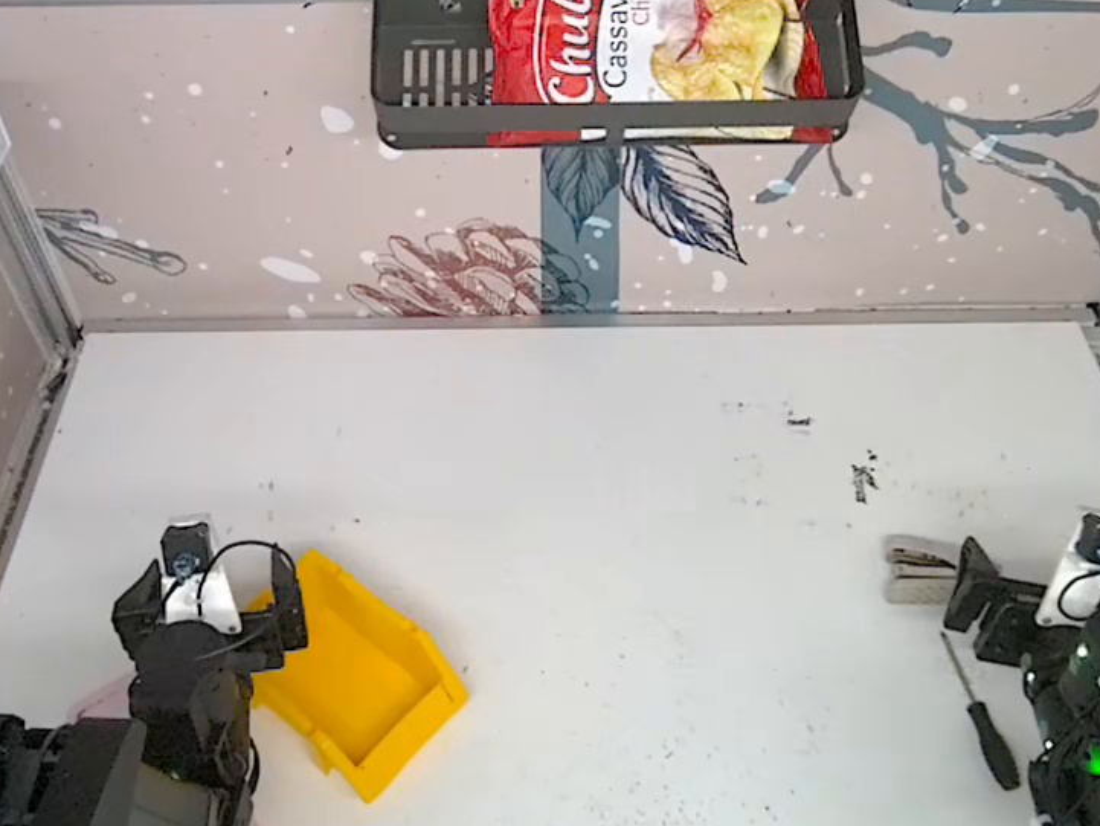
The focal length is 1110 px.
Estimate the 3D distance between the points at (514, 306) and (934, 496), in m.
0.498
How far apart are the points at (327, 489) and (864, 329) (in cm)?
63.4
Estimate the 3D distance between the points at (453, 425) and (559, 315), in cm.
21.6
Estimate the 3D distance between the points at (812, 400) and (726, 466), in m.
0.132
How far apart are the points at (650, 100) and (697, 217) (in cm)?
30.9
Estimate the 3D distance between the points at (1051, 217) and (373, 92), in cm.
74.4
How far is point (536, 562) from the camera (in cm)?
103.3
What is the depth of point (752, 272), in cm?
123.3
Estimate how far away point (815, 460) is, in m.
1.118
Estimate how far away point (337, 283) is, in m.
1.244
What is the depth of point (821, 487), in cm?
109.4
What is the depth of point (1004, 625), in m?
0.833
